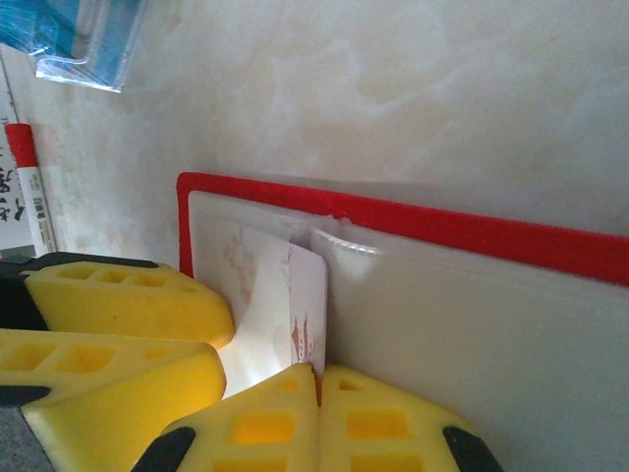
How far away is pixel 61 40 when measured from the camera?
0.151 m

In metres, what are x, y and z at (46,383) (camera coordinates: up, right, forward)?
(-0.028, -0.053, 0.076)

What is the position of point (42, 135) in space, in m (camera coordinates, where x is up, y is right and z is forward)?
(0.086, -0.222, 0.312)

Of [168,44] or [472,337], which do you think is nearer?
[472,337]

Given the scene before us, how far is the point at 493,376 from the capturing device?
69mm

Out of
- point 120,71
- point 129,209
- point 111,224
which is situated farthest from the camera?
point 111,224

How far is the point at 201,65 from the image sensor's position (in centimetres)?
12.3

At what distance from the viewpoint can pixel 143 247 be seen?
19.3cm

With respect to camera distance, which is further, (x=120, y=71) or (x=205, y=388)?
(x=120, y=71)

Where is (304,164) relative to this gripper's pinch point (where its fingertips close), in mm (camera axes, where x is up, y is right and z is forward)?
(54, -3, 4)

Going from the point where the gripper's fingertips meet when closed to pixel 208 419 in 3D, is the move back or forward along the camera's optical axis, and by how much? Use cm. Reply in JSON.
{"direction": "back", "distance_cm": 2.7}

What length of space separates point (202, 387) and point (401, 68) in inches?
3.32

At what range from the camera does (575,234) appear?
57mm

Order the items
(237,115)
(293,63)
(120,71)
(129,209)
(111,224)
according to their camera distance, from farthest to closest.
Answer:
(111,224) > (129,209) > (120,71) > (237,115) > (293,63)

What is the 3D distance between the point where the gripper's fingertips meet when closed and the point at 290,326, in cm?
1.8

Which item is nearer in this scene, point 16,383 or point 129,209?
point 16,383

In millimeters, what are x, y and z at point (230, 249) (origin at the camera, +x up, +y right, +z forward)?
(-3, -27, 123)

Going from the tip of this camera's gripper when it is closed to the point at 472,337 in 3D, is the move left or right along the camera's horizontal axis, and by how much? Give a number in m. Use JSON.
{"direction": "right", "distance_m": 0.028}

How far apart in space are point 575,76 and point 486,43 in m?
0.015

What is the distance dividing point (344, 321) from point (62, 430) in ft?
0.196

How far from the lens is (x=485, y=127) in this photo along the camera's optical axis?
6.4cm

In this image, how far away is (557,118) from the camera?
0.057 meters

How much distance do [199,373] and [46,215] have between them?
340mm

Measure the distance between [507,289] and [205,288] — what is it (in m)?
0.095

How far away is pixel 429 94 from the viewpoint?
0.070m

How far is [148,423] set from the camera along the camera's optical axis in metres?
0.084

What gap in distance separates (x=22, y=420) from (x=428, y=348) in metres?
0.077
